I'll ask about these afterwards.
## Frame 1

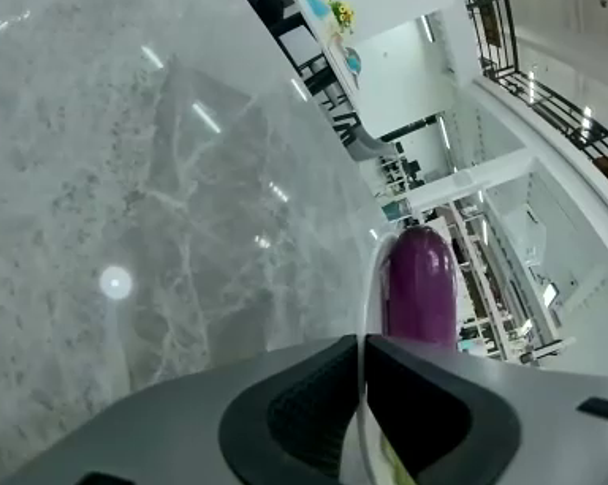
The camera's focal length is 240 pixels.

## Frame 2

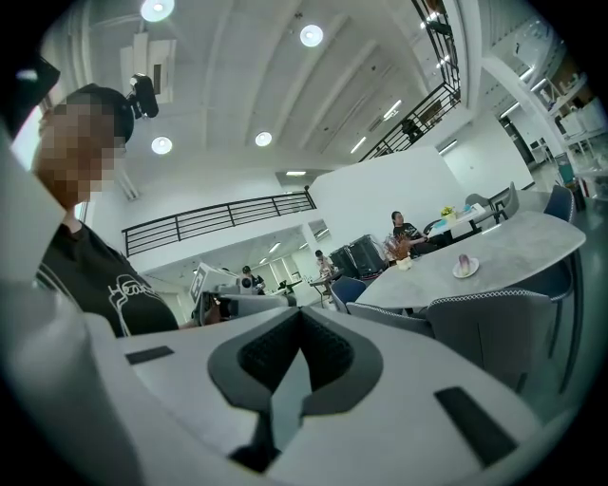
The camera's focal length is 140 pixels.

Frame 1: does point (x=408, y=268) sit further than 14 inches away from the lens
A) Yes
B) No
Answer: B
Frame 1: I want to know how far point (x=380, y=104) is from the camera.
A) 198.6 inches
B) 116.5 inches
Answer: A
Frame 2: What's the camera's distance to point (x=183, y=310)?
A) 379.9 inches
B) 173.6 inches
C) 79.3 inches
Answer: B
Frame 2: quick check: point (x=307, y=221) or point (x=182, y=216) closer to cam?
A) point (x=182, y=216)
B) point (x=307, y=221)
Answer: A
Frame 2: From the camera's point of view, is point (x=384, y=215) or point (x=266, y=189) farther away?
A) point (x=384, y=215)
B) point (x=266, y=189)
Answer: B
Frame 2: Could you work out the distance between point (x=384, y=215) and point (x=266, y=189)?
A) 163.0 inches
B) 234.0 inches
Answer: A
